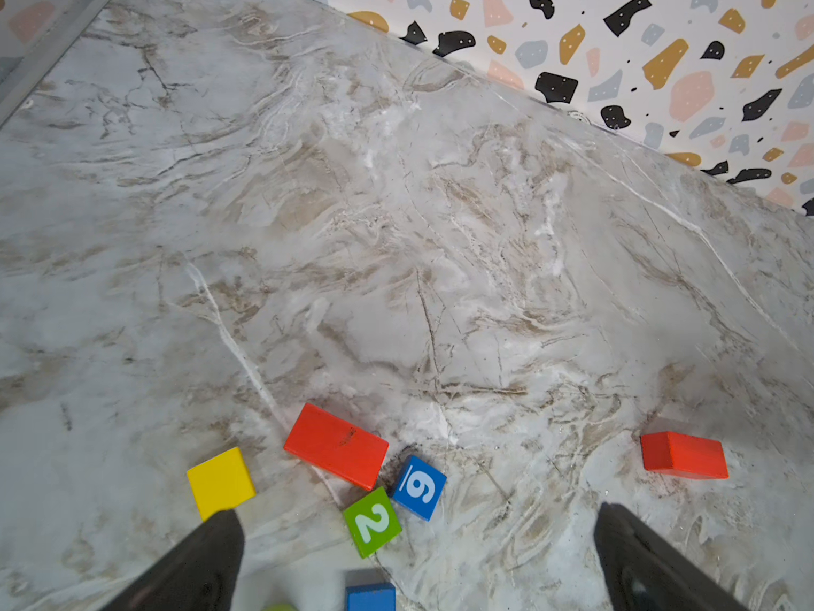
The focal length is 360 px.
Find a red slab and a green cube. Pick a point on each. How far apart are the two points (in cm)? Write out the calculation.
Red slab: at (325, 441), depth: about 22.9 cm
Green cube: at (371, 519), depth: about 23.4 cm
Offset in the image plane: about 5.6 cm
Depth offset = 23.4 - 22.9 = 0.5 cm
Distance = sqrt(offset in the image plane^2 + depth offset^2) = sqrt(5.6^2 + 0.5^2) = 5.6 cm
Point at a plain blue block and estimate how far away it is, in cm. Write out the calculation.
Pixel: (368, 599)
Edges: (346, 606), (395, 606)
Apparent size = 395 - 346 = 49 px
Physical size: about 3.0 cm
Depth = focal length * physical size / apparent size = 360 * 3.0 / 49 = 22.0 cm
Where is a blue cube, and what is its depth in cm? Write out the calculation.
Pixel: (418, 492)
Edges: (401, 479), (440, 497)
Apparent size = sqrt((440 - 401)^2 + (497 - 479)^2) = 43 px
Physical size: about 2.9 cm
Depth = focal length * physical size / apparent size = 360 * 2.9 / 43 = 24.3 cm
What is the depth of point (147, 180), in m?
0.286
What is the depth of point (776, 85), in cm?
46.2
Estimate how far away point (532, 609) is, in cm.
25.5
